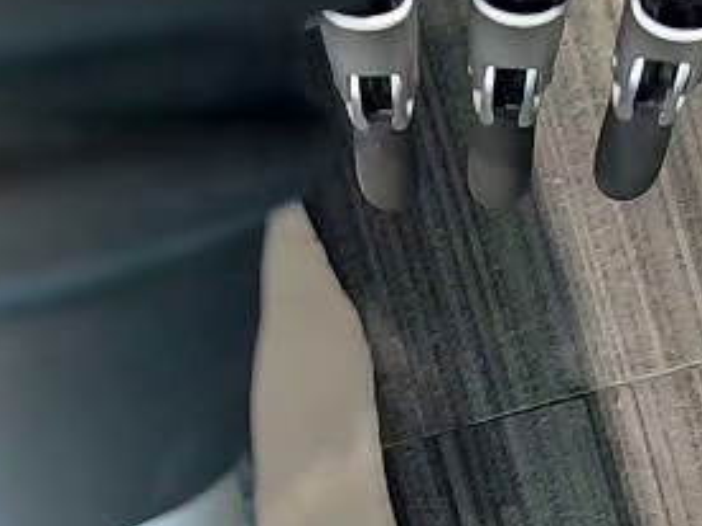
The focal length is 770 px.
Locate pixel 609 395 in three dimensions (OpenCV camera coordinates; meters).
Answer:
(0.201, 0.102, 0.572)

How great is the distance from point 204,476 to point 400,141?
4.08 inches

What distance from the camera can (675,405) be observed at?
0.550 metres

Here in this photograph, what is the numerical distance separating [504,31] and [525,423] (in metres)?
0.508

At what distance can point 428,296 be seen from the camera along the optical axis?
0.645 m

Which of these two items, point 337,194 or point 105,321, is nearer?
point 105,321

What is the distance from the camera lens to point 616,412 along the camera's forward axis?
57.0 cm

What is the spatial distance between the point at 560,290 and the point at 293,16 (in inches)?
22.02

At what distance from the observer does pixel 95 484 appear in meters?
0.067

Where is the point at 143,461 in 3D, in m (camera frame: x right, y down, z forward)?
(-0.018, 0.017, 0.068)

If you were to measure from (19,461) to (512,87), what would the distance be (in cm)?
11.7

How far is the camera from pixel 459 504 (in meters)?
0.630

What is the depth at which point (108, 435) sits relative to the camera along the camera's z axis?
0.214ft

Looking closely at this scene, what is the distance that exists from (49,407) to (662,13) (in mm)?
104

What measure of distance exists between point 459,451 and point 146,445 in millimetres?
591

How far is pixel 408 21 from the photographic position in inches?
5.38

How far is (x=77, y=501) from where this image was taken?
67mm

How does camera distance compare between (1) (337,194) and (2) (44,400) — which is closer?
(2) (44,400)

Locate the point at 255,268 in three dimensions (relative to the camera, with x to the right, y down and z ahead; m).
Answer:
(-0.009, 0.001, 0.073)

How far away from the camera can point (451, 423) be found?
0.634m

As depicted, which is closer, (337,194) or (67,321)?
(67,321)
